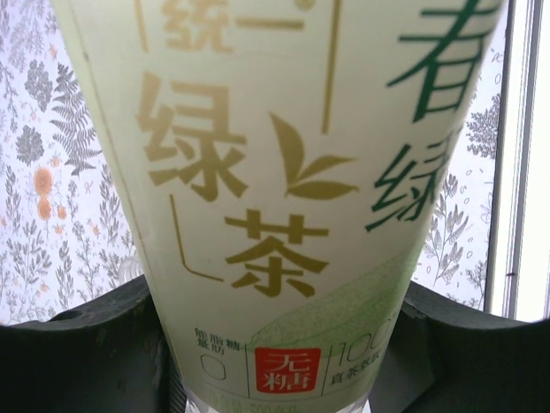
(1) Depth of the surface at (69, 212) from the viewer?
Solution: From the look of it, the surface at (69, 212) is 491 mm from the camera.
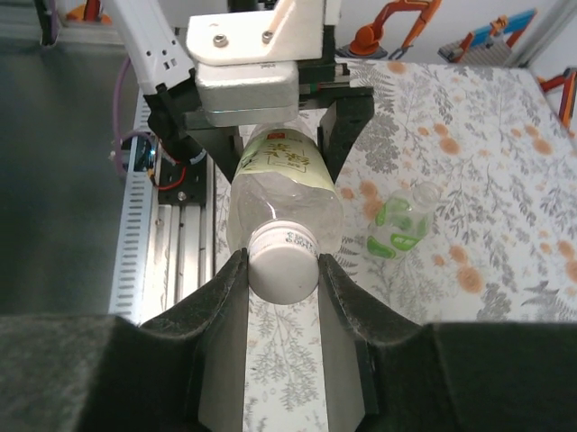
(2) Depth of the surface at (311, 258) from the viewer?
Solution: From the look of it, the surface at (311, 258) is 139 mm from the camera.
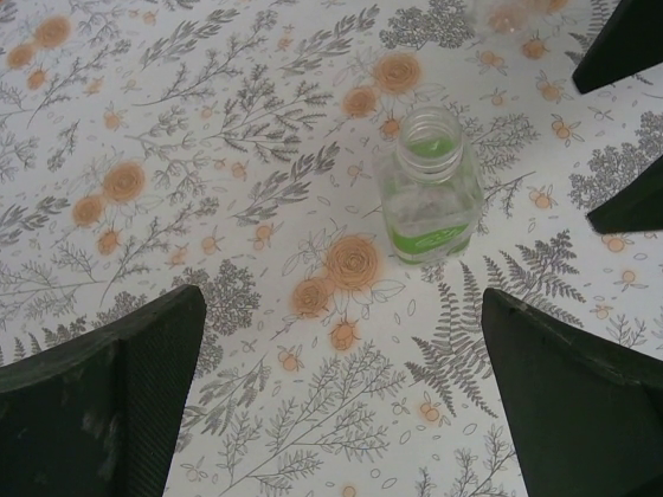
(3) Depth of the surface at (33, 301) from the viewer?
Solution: From the look of it, the surface at (33, 301) is 401 mm from the camera.
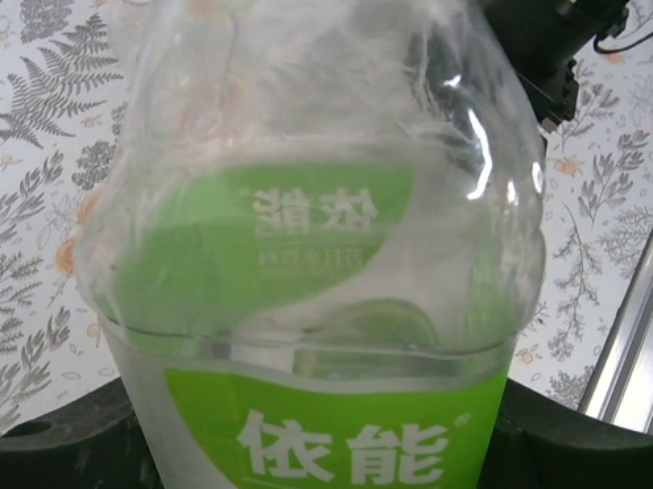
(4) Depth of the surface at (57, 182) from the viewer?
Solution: From the look of it, the surface at (57, 182) is 421 mm from the camera.
